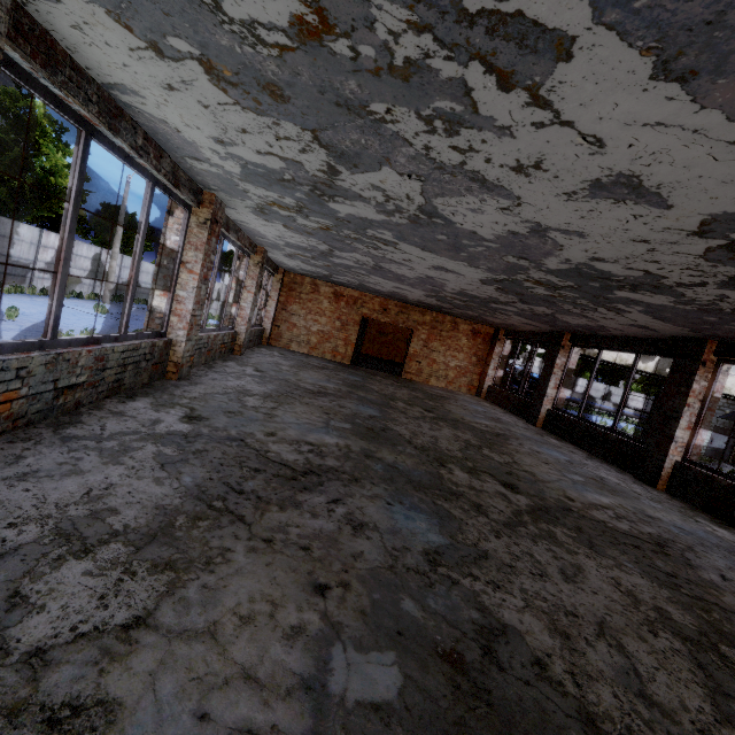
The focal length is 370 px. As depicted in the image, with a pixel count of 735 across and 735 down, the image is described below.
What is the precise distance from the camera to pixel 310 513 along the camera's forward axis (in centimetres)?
323

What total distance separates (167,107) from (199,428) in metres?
3.35

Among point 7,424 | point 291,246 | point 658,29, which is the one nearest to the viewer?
point 658,29

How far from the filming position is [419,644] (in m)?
2.13

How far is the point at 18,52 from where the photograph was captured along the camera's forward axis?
8.30ft

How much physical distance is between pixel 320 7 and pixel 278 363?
9854mm

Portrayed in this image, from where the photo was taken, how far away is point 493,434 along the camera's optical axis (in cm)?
890

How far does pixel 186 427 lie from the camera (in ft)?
14.5

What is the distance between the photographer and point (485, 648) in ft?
7.33

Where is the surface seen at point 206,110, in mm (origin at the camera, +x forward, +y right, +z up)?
(3283, -1442, 2293)

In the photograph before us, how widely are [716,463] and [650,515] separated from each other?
25842mm

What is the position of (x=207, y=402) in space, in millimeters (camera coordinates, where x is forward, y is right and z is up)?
(5602, -2442, -534)

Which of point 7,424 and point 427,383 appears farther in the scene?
point 427,383

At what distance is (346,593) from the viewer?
94.1 inches

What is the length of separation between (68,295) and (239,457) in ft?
88.3

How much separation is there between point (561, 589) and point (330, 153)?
4375mm

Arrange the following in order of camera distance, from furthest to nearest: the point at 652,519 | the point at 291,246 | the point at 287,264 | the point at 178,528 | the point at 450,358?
the point at 450,358 → the point at 287,264 → the point at 291,246 → the point at 652,519 → the point at 178,528

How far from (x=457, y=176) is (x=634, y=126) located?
1.40 meters

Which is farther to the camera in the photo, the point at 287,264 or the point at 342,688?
the point at 287,264

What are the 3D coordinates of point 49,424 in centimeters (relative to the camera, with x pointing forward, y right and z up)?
(362, -313, -56)

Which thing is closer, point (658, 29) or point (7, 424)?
point (658, 29)

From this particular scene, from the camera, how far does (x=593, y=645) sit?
8.20 ft

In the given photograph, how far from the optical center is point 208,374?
24.3 ft
